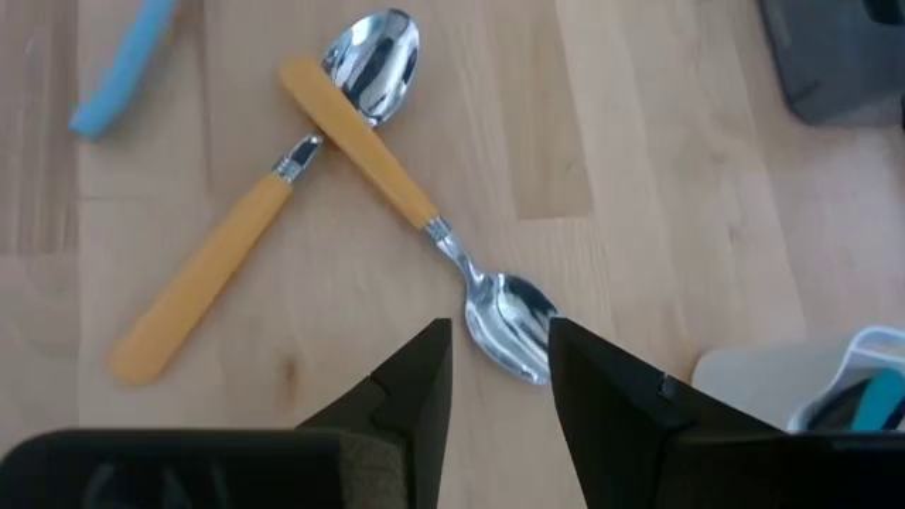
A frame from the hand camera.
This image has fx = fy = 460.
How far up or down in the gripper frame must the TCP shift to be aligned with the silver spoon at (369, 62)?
0.065 metres up

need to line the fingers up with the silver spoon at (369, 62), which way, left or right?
left

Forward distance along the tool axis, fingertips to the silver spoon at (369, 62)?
~0.128 metres

